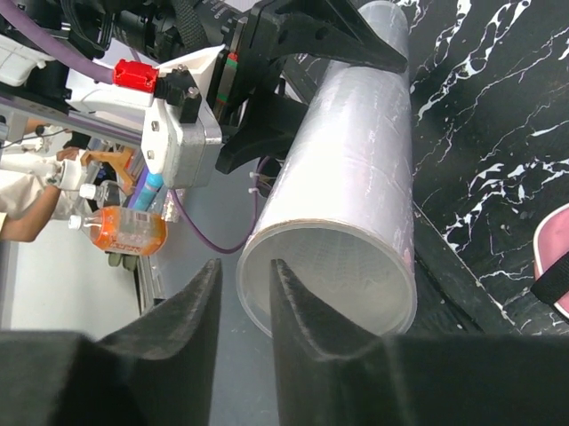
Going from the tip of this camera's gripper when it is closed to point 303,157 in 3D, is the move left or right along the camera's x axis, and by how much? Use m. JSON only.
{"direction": "right", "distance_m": 0.023}

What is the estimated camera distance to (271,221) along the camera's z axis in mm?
139

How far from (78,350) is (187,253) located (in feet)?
2.533

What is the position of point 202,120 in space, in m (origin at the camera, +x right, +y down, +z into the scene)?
(-0.042, -0.047, 0.191)

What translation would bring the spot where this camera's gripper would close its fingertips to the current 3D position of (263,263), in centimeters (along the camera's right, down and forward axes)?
(0.7, -0.1, 1.0)

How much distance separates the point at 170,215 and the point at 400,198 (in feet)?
2.401

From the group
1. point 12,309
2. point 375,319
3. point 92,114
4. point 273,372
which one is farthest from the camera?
point 12,309

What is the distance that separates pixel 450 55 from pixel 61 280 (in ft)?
8.171

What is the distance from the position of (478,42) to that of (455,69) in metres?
0.032

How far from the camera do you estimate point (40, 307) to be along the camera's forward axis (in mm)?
2114

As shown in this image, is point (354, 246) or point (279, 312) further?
point (354, 246)

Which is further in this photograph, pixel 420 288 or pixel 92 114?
pixel 92 114

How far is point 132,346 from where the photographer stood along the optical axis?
6.6 cm

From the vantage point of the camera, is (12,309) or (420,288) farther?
(12,309)

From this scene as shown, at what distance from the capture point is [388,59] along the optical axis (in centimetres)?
25.7

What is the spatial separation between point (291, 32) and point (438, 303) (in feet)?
0.990

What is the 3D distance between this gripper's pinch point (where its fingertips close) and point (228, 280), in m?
0.524

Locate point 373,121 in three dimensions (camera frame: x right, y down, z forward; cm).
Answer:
(4.4, -4.6, 19.7)

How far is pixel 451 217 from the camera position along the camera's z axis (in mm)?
398

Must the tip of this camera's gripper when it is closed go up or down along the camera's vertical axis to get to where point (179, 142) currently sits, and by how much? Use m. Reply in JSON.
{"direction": "up", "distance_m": 0.056}

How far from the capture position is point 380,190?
0.505 feet

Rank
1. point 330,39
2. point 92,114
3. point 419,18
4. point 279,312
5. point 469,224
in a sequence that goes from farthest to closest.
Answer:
point 92,114 → point 419,18 → point 469,224 → point 330,39 → point 279,312

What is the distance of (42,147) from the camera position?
4.066 feet

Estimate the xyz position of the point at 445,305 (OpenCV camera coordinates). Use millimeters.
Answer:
(156, 91, 387)

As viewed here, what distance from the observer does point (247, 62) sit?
0.713 feet

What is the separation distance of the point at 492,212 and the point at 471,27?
7.95 inches

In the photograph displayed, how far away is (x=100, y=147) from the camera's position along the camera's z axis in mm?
1179
